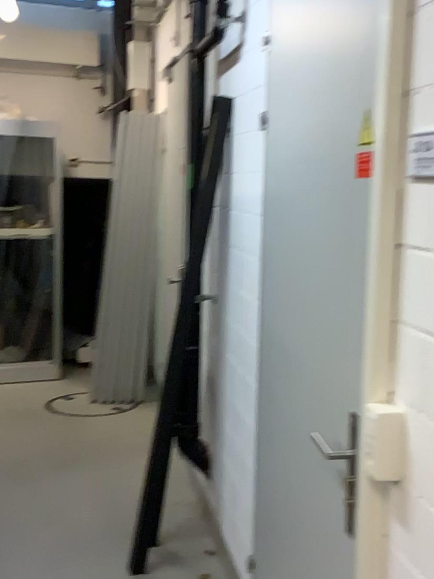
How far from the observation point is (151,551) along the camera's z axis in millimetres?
3596

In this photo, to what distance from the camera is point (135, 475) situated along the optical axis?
4555 millimetres

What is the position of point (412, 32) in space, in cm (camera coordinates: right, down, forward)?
(37, -49, 156)

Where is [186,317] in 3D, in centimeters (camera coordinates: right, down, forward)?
(-12, 11, 344)

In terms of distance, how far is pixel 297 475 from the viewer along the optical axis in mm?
2321

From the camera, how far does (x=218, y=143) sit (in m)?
3.46

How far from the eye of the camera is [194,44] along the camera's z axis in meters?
3.92

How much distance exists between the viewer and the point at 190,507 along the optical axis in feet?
13.1

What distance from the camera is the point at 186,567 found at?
3479 millimetres

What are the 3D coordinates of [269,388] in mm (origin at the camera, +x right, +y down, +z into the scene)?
(169, 313, 2664)

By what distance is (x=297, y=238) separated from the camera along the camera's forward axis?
231 cm

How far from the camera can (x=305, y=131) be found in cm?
222

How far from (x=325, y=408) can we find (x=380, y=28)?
0.93 meters
